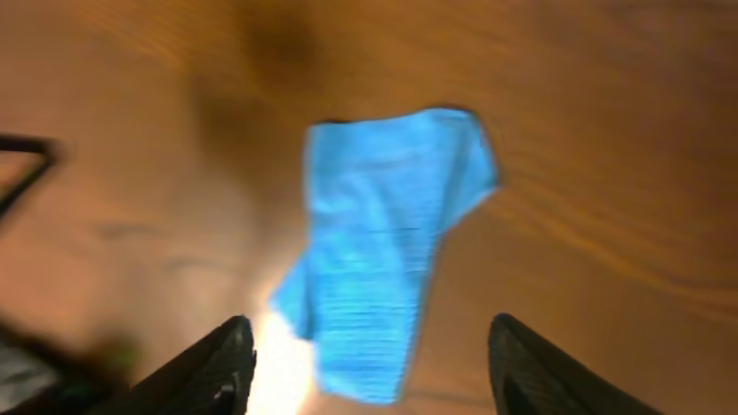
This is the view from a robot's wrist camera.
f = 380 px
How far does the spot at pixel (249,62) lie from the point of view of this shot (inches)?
The distance between the lens and the spot at pixel (249,62) is 17.0 in.

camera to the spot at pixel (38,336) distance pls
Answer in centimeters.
In camera coordinates, the spot at pixel (38,336) has a depth of 47.1 cm.

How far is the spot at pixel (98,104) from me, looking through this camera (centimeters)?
Measured from the camera, the spot at pixel (98,104) is 45.6 cm away.

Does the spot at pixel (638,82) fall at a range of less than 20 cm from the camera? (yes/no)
no

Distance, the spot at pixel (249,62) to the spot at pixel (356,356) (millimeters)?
The distance separating the spot at pixel (249,62) and the spot at pixel (356,356) is roughly 357 mm.

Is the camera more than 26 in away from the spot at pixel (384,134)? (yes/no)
no

